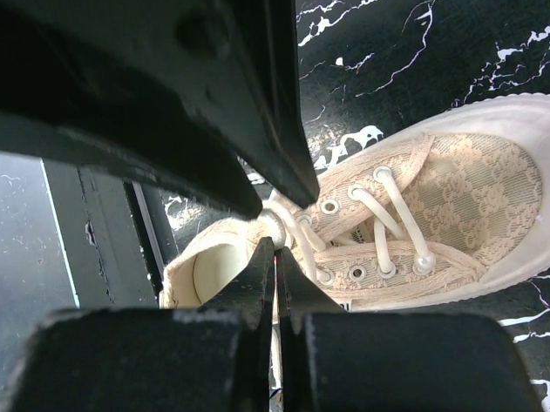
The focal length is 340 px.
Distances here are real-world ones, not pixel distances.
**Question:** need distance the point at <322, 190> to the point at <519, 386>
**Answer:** 150 mm

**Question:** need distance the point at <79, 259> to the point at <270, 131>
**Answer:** 374 mm

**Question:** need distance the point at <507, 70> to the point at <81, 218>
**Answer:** 403 mm

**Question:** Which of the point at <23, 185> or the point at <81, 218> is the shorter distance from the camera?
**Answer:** The point at <81, 218>

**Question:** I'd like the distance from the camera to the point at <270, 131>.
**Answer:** 82 mm

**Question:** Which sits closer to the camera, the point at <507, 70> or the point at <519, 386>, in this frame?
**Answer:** The point at <519, 386>

